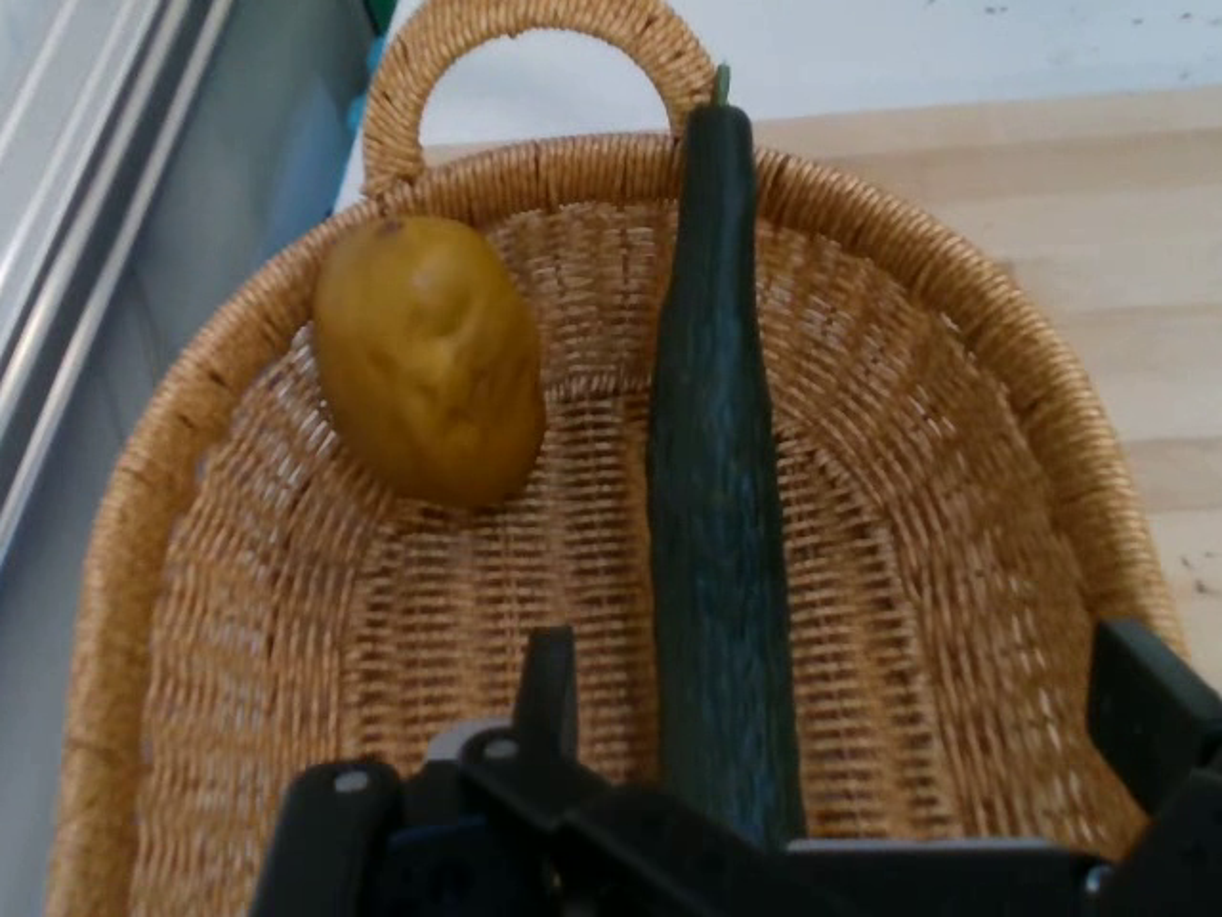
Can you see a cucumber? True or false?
true

